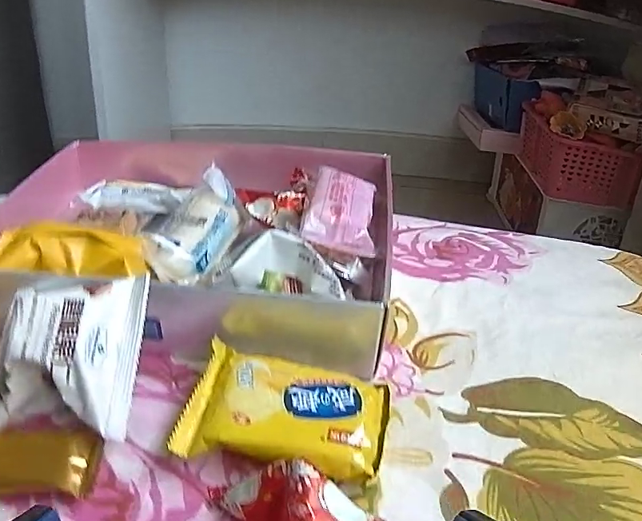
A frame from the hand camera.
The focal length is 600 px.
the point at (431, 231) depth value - 433 mm
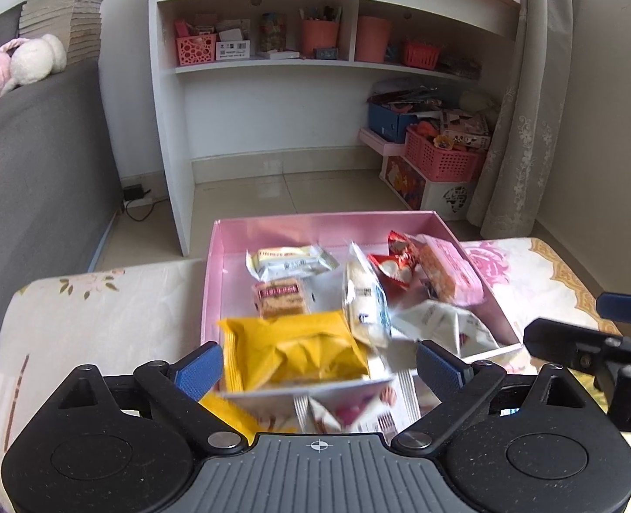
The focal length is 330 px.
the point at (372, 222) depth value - 357 mm
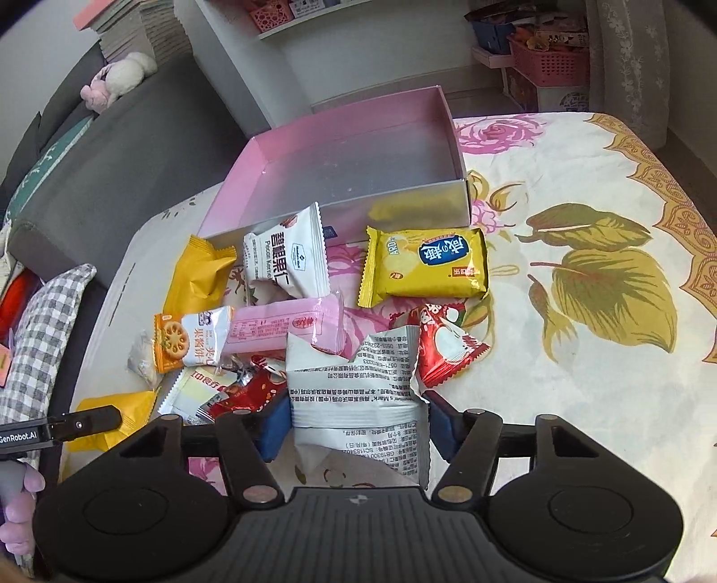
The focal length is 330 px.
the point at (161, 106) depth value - 621 mm
